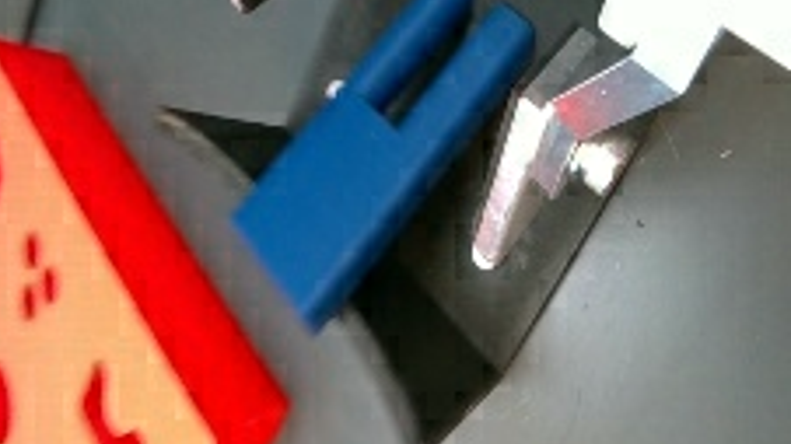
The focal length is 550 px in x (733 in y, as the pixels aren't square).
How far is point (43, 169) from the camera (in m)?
0.270
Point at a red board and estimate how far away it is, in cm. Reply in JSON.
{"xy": [82, 417], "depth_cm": 25.3}
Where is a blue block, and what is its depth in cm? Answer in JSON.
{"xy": [330, 208], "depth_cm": 16.2}
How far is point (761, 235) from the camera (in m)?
0.158
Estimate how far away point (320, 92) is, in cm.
23.3
